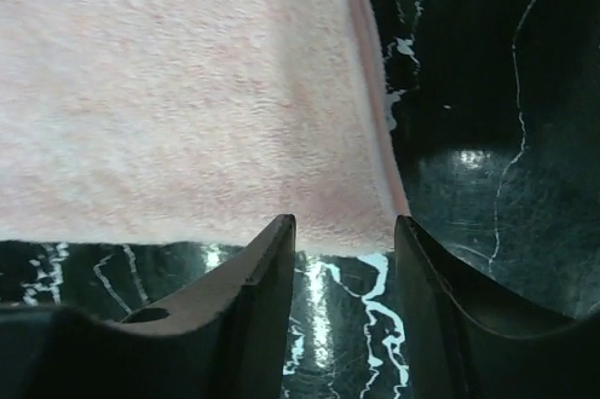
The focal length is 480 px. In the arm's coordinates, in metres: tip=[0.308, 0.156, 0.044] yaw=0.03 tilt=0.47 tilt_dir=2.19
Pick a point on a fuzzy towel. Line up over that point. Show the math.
Fuzzy towel: at (171, 63)
Spot straight below the gripper: (361, 193)
Gap right in the image ≈ -0.066 m
Gap up in the image ≈ 0.043 m
Image right, in the arm's axes = (cos(yaw), sin(yaw)) = (cos(0.03), sin(0.03)) = (1.000, 0.030)
Image up, in the arm's axes = (-sin(yaw), cos(yaw)) = (-0.030, 1.000)
Move = gap right × image right + gap up × image up = -0.066 × (1.000, 0.030) + 0.043 × (-0.030, 1.000) = (-0.067, 0.041) m
New position = tip + move = (0.308, 0.156) + (-0.067, 0.041) = (0.241, 0.197) m
Length of the move = √((-0.067)² + 0.041²) = 0.079 m
Already lined up (within 0.02 m)? 0.079 ≥ 0.02, so no
